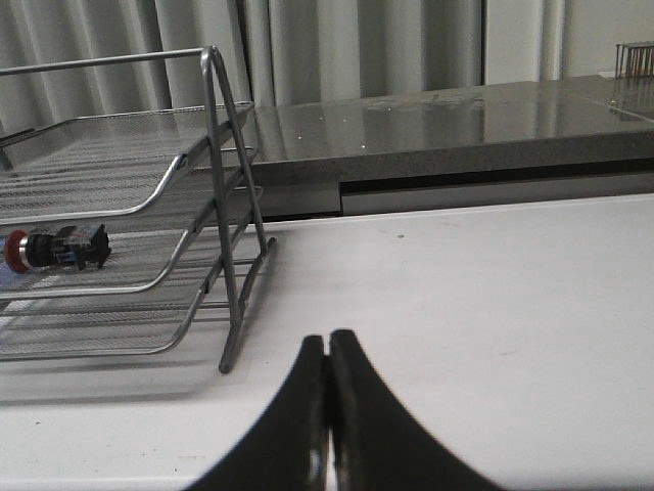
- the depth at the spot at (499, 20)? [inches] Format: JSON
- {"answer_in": 45.9}
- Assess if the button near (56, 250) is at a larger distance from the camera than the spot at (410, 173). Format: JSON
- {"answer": false}
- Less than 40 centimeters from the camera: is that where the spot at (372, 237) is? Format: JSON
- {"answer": false}
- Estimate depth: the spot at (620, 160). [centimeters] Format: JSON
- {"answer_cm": 69.7}
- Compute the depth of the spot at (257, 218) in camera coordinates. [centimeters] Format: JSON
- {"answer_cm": 62.1}
